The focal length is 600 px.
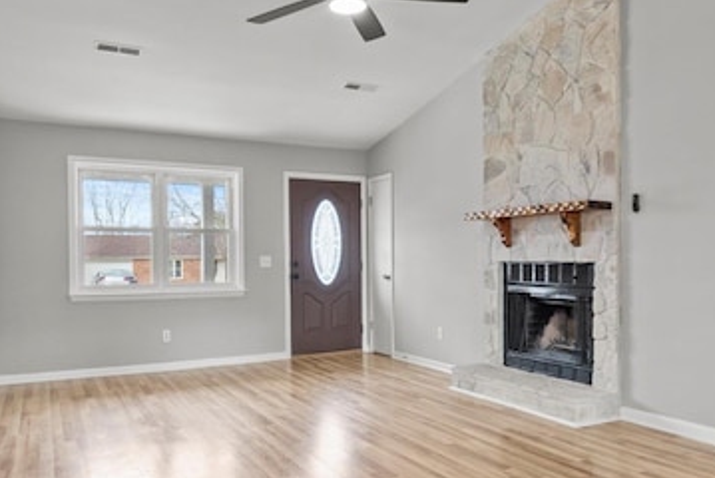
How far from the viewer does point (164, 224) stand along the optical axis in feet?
22.6

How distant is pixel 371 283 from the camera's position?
25.6 feet

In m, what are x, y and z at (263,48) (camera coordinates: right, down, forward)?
(-0.79, -1.61, 5.27)

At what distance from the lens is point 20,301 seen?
241 inches

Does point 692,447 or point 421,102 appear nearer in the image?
point 692,447

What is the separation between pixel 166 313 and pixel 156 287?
0.31 meters

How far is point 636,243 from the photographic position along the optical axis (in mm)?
4348

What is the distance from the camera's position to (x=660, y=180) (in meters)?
4.16

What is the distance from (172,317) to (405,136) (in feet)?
11.2

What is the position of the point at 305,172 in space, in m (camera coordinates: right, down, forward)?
(-0.64, -0.82, 7.65)

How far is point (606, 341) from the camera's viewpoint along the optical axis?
446 cm

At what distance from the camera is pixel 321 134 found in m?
7.32

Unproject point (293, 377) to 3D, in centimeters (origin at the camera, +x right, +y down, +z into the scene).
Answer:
(-65, 145, 618)

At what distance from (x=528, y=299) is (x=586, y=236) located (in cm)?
91

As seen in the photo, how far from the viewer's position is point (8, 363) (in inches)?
238

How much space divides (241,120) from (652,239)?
4.38 meters

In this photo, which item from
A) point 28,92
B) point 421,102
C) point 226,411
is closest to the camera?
point 226,411

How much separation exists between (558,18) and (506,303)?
8.15 feet

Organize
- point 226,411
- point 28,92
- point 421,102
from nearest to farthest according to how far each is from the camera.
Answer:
point 226,411 < point 28,92 < point 421,102

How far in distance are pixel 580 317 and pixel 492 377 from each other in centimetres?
89

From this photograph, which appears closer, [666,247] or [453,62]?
[666,247]

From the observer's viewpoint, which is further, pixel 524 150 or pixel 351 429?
pixel 524 150

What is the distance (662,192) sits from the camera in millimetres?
4151
